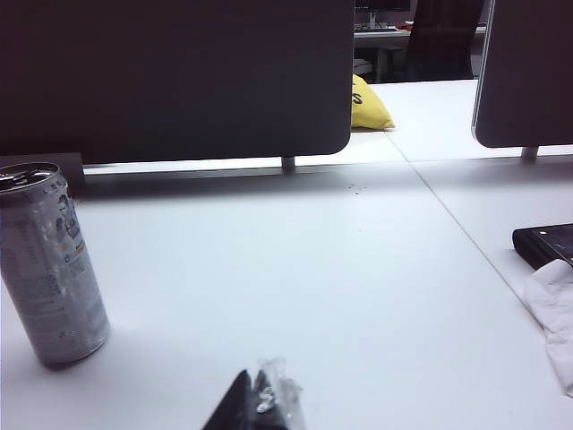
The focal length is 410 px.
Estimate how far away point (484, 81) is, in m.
0.593
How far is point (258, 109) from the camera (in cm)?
60.9
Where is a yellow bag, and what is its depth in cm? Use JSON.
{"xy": [371, 114], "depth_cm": 81.2}
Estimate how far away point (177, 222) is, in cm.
52.8
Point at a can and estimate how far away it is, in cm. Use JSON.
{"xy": [48, 277], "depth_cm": 28.0}
